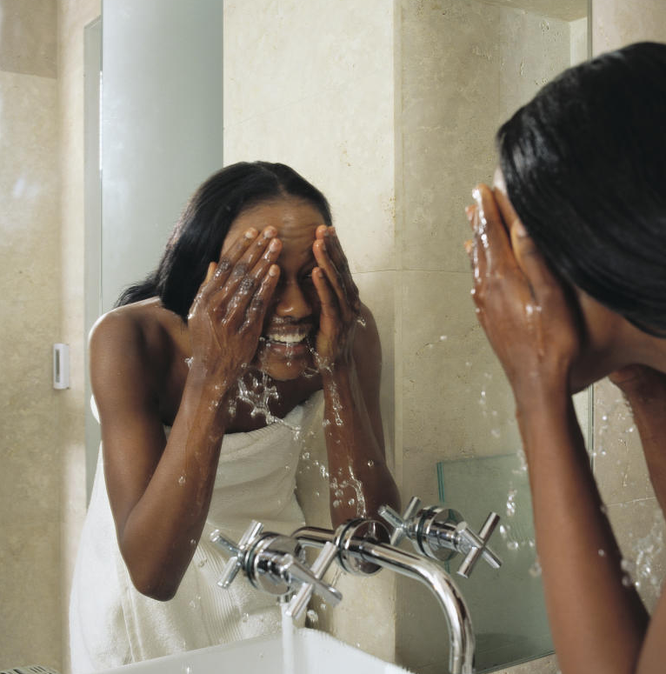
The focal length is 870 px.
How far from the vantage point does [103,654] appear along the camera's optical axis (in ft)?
2.31

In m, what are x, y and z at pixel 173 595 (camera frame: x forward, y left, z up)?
(0.73, 0.13, -0.22)

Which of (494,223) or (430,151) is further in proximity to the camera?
(430,151)

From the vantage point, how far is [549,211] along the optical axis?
0.53m

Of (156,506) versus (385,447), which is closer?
(156,506)

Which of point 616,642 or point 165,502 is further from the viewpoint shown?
point 165,502

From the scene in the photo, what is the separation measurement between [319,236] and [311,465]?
0.21 meters

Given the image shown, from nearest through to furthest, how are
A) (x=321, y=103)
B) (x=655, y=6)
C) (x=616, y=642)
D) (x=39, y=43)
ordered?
(x=616, y=642), (x=39, y=43), (x=321, y=103), (x=655, y=6)

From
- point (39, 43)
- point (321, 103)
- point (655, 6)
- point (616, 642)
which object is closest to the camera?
point (616, 642)

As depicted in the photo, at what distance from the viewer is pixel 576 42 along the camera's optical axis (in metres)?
1.03

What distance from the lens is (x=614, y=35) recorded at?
1054 mm

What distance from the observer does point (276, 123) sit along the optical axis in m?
0.79

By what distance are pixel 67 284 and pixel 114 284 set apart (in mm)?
37

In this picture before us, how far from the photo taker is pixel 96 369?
698 mm

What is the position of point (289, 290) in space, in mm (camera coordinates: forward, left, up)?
(769, 39, 41)

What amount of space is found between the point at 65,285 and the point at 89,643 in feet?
0.94

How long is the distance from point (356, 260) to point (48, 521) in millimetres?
360

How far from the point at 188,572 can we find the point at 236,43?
1.53 feet

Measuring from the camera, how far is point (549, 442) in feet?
1.84

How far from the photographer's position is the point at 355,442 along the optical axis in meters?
0.83

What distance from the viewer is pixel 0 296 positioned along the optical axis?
0.65 metres

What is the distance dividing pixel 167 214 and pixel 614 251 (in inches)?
14.9

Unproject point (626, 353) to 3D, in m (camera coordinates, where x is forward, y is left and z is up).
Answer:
(0.61, -0.21, -0.01)
